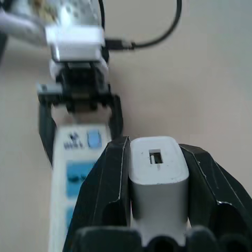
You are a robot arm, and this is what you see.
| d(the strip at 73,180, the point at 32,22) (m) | 0.191 |
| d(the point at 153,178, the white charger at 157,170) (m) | 0.005 |
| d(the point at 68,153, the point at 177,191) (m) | 0.157 |
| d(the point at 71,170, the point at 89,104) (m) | 0.078 |
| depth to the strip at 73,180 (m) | 0.194 |
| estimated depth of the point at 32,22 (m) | 0.247 |
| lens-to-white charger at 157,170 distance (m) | 0.076 |
